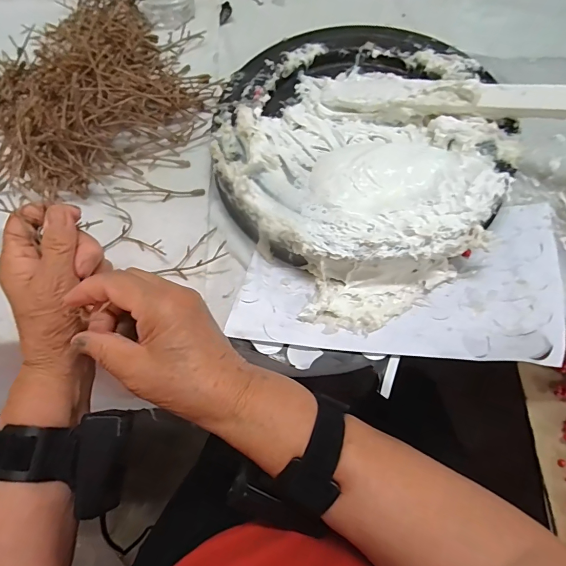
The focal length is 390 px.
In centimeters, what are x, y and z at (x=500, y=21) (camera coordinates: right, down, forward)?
(27.8, -33.4, 50.2)

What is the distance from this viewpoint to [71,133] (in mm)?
366

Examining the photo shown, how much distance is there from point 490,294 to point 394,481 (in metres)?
0.180

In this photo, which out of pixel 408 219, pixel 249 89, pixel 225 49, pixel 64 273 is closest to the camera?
pixel 64 273

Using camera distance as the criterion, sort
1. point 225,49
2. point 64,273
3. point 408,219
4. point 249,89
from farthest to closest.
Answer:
point 225,49, point 249,89, point 408,219, point 64,273

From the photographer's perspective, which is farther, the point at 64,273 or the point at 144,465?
the point at 144,465

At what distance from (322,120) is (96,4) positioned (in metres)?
0.312

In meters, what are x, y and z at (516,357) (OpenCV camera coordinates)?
(0.190, 0.060, 0.319)

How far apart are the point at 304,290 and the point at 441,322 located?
0.116 m

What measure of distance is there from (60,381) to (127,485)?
29.59 inches

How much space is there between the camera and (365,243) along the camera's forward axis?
309mm

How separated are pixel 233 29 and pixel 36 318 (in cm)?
41.8

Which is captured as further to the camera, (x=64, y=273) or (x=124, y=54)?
(x=124, y=54)

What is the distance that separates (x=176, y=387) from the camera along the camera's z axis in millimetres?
228

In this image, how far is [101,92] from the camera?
377mm

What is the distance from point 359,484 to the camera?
0.227 meters

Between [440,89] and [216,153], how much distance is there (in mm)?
210

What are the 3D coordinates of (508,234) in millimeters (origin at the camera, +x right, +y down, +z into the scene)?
(201, -43, 350)

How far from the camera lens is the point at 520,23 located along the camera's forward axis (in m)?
0.501

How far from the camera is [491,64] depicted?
458mm

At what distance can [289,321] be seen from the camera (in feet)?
1.058

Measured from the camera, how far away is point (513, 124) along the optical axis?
1.159ft
